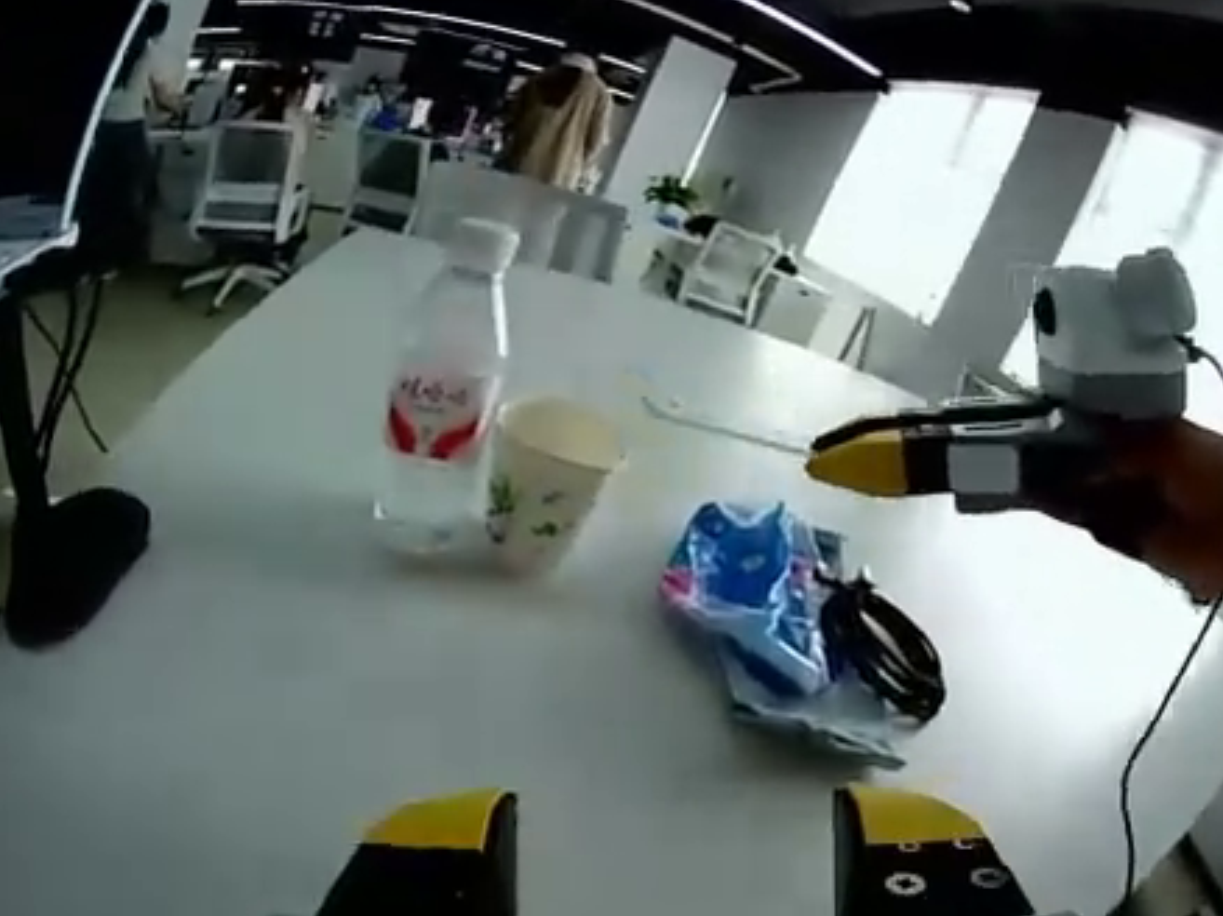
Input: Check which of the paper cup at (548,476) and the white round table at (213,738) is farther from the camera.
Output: the paper cup
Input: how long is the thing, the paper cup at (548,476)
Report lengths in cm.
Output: 9 cm
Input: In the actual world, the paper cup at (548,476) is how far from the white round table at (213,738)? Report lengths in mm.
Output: 197 mm
